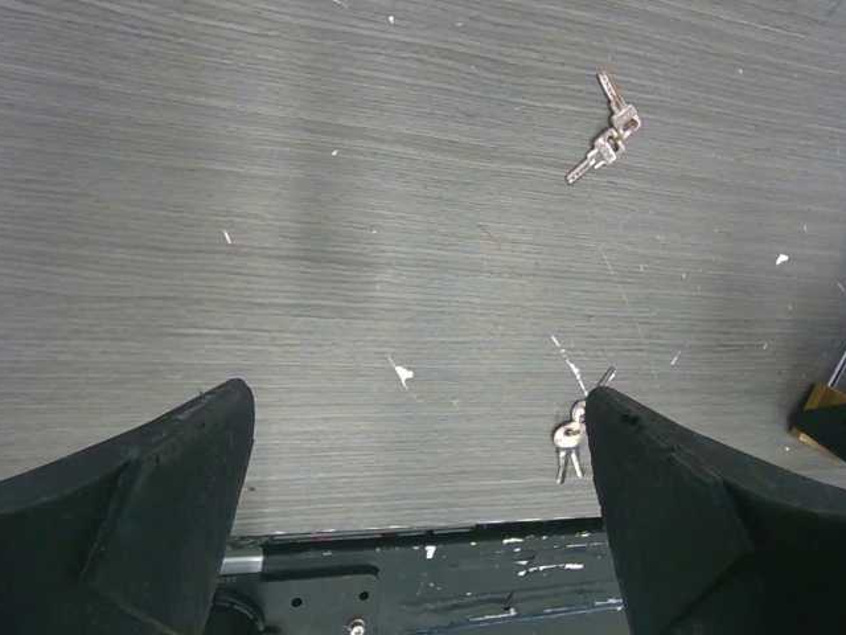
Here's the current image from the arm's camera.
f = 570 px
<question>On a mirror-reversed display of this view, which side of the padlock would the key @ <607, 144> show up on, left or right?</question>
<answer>right</answer>
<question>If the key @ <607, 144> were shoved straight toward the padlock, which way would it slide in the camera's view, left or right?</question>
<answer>right</answer>
